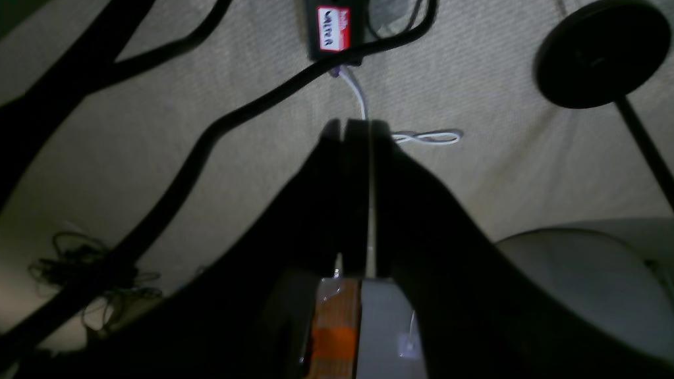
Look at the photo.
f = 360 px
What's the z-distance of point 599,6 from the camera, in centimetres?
48.9 centimetres.
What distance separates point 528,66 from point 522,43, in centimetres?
Best guess: 4.8 centimetres.
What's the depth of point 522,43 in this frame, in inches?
It's 21.9 inches away.
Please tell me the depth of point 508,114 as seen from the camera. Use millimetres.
Close to 667 millimetres.
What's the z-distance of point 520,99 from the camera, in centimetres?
Its depth is about 63.5 centimetres.
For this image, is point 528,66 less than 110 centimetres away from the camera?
Yes.
